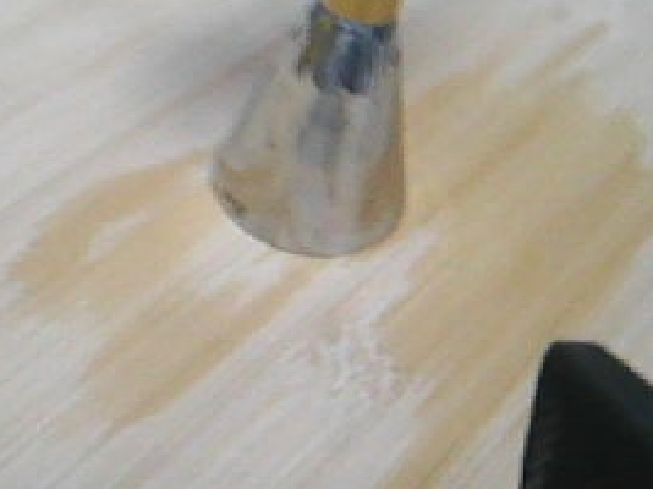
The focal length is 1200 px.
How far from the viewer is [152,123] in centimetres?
26.1

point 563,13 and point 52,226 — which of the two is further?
point 563,13

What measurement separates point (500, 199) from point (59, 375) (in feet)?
0.339

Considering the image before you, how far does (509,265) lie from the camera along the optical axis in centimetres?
25.0

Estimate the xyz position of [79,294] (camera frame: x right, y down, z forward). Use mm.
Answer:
(-46, 10, 225)

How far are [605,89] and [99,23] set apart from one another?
12.3cm

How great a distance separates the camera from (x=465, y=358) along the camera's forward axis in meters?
0.232

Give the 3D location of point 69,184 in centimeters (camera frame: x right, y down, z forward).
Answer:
(-5.2, -1.2, 24.4)

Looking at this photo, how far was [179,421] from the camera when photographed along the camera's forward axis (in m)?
0.211

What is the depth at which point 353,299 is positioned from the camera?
23.7 centimetres

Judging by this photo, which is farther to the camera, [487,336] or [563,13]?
[563,13]

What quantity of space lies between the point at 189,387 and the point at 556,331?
0.237 feet

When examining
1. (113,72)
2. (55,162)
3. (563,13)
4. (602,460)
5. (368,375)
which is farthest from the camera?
(563,13)

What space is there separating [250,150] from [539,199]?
0.066m

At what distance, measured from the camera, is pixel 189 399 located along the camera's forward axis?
0.214 metres

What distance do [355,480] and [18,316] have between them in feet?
0.217

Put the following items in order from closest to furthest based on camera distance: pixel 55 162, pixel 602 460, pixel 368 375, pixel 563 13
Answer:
pixel 602 460, pixel 368 375, pixel 55 162, pixel 563 13

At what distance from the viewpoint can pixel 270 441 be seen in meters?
0.212

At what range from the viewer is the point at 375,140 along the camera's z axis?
234mm

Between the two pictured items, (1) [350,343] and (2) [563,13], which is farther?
(2) [563,13]

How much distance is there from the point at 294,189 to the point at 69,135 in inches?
2.09

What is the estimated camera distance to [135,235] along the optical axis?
23.7cm

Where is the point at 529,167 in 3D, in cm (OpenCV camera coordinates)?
(4.4, -1.7, 27.2)
